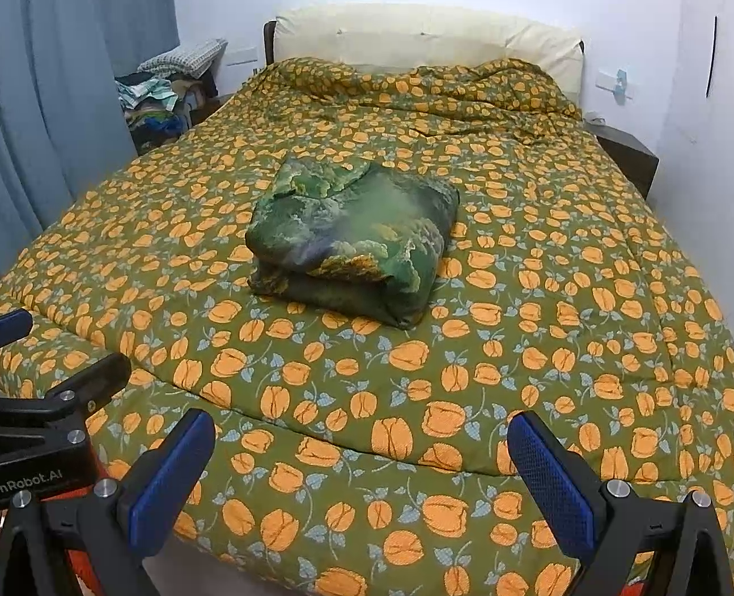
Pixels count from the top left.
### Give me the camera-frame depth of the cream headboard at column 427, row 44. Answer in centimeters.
137.8 cm from the camera.

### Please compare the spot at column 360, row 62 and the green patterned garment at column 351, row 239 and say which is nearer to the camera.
the green patterned garment at column 351, row 239

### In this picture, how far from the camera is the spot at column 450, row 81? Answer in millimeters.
The camera is 1250 mm from the spot at column 450, row 81.

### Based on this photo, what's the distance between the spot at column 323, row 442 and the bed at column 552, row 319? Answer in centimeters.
Looks like 38.1 cm.

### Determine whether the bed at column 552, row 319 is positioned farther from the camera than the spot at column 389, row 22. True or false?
false

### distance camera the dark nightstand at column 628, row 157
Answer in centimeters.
127.2 cm or so.

